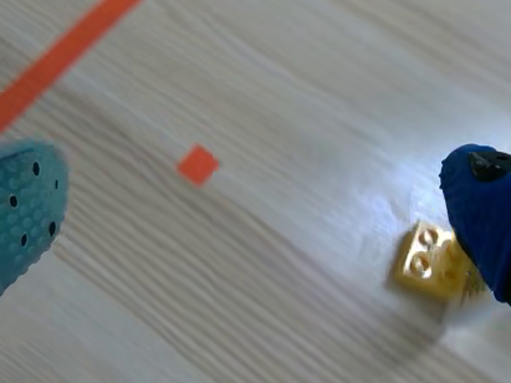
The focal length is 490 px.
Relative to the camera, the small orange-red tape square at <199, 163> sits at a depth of 29.0 cm.
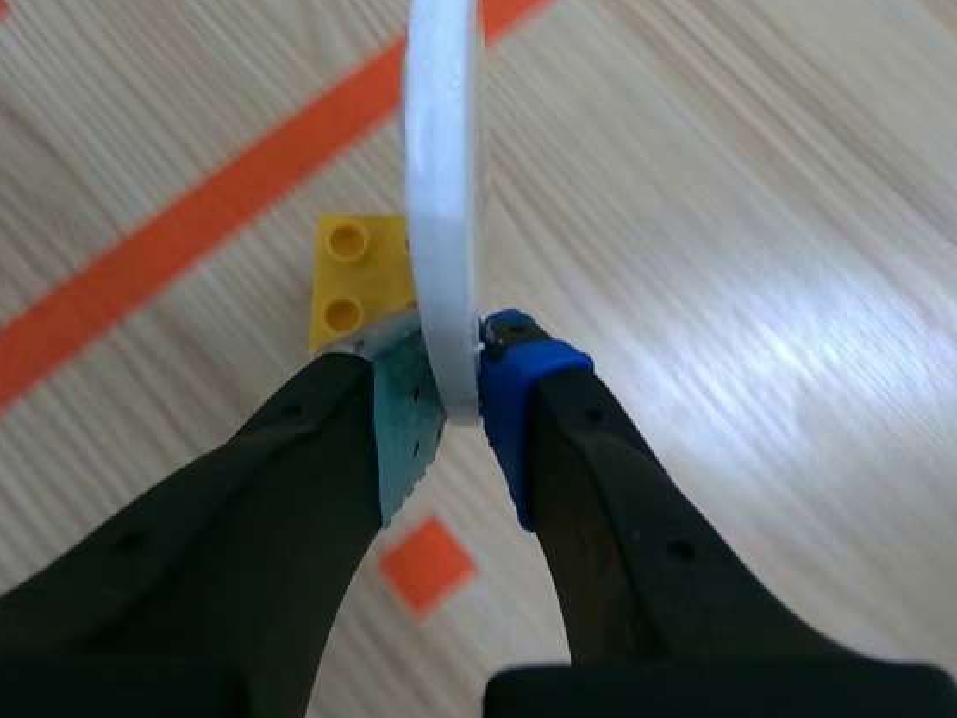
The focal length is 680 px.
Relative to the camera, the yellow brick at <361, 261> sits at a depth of 14.7 cm.
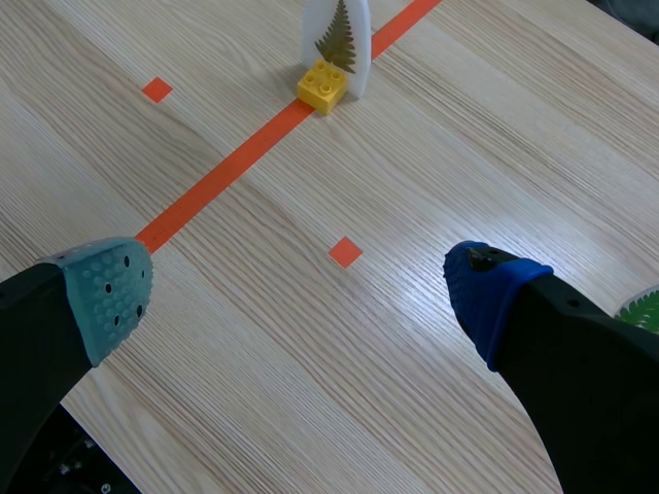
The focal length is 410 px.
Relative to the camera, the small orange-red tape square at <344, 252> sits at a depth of 31.4 cm.
